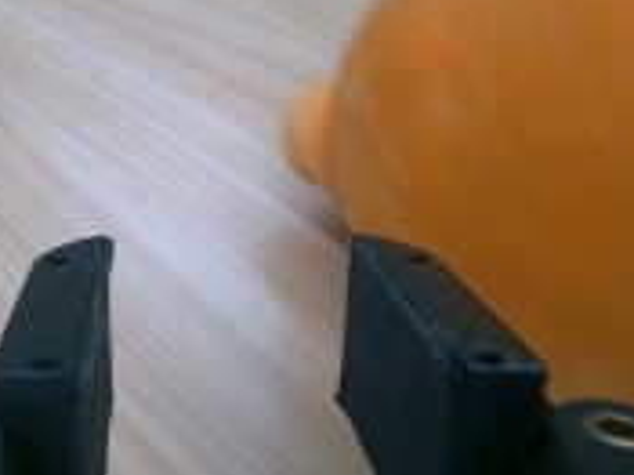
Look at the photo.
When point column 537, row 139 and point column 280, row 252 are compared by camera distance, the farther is point column 280, row 252.
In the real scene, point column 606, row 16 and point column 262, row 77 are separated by 5.5 inches, point to point.
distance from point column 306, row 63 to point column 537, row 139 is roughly 5.4 inches
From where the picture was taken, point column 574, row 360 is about 5.2 inches away.
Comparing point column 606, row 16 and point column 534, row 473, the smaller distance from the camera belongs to point column 534, row 473.
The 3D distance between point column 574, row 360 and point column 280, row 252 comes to 3.9 inches.
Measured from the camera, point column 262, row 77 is 9.9 inches away.
